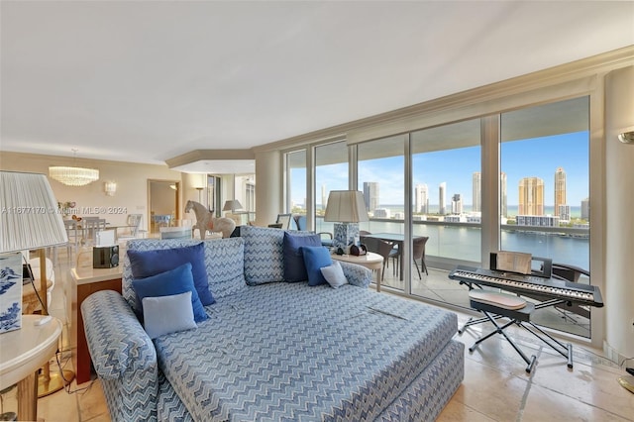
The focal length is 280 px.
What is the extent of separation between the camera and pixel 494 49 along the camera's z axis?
86.8 inches

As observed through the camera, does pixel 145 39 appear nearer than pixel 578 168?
Yes

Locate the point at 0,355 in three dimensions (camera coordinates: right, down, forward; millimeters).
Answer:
(-1239, 564, 1104)

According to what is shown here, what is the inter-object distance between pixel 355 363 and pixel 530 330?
7.56 ft

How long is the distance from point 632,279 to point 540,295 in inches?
26.0

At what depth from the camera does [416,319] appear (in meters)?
1.89

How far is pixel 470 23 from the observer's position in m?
1.89

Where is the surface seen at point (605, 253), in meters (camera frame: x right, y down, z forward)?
(2.48, 0.36, 2.42)

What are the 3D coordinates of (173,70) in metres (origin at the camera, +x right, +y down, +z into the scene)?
(-1.32, -1.29, 2.60)

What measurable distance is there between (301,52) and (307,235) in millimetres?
1669

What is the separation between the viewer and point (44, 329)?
4.37 ft

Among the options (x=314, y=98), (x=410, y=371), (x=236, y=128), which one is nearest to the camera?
(x=410, y=371)

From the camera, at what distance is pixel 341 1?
67.1 inches

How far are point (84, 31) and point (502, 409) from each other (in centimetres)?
381

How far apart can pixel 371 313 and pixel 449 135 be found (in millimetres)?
2569

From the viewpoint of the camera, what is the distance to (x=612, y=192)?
91.4 inches

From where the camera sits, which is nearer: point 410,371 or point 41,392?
point 410,371

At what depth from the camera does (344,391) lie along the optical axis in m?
1.17

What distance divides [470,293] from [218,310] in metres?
2.20

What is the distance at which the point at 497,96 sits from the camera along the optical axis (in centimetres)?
289

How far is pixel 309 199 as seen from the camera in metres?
5.31

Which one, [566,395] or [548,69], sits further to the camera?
[548,69]

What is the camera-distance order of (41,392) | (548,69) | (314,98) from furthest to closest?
(314,98), (548,69), (41,392)
